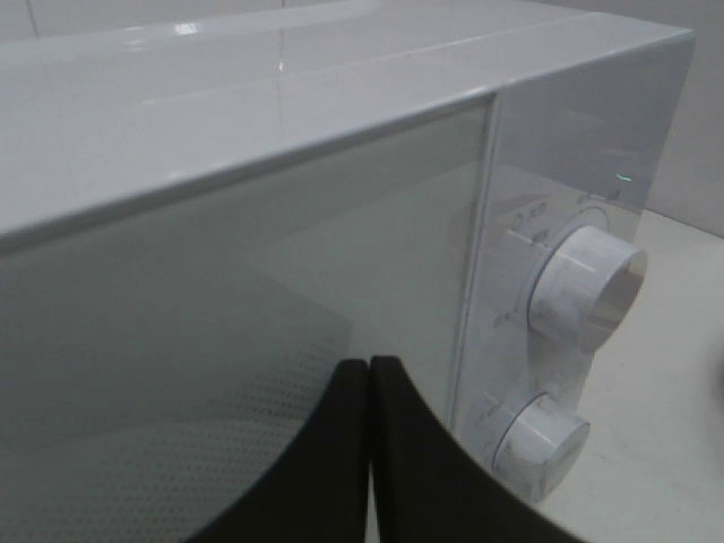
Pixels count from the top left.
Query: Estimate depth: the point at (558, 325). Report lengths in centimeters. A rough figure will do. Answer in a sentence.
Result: The point at (558, 325) sits 15 cm from the camera.
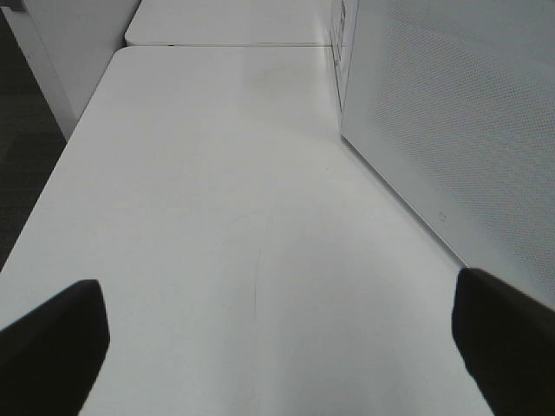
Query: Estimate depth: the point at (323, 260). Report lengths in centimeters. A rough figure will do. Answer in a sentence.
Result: The point at (323, 260) sits 43 cm from the camera.
